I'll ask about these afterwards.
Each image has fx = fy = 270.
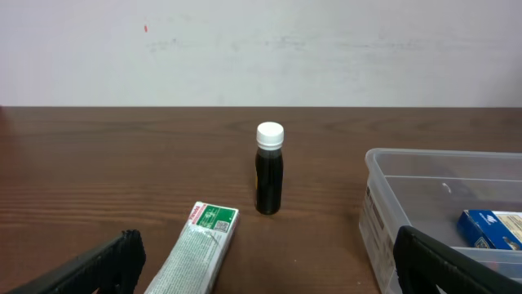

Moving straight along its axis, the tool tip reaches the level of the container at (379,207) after 12.1 centimeters.
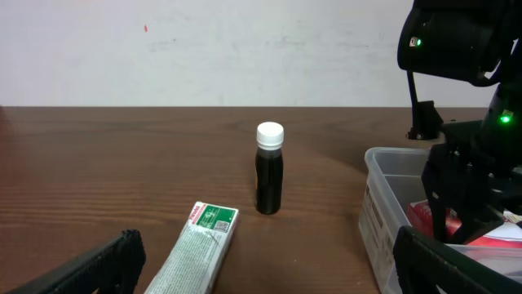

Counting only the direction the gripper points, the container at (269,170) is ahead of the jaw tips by 18.9 centimeters.
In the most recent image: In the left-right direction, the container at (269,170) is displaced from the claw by 0.8 centimeters to the right.
